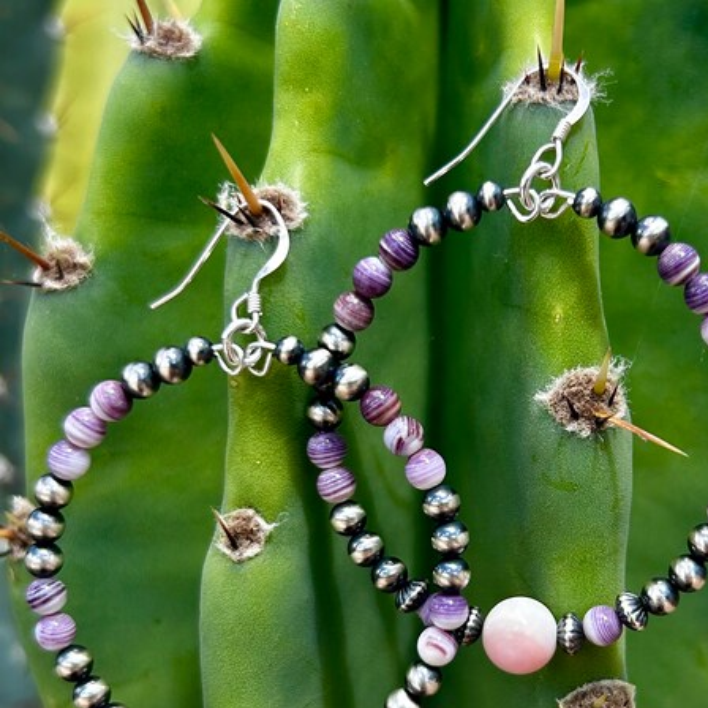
### The pair of hoop earrings located at (424,470) is how far from the silver earring hook located at (508,100)? Tell me briefly.
4.4 centimeters or so.

### What's the range from the camera to the silver earring hook located at (508,100)? Answer in a sentence.
I'd estimate 19.7 centimeters.

### camera to the pair of hoop earrings located at (424,470) distance pls
Tell me briefly.
Somewhere near 20.7 centimeters.

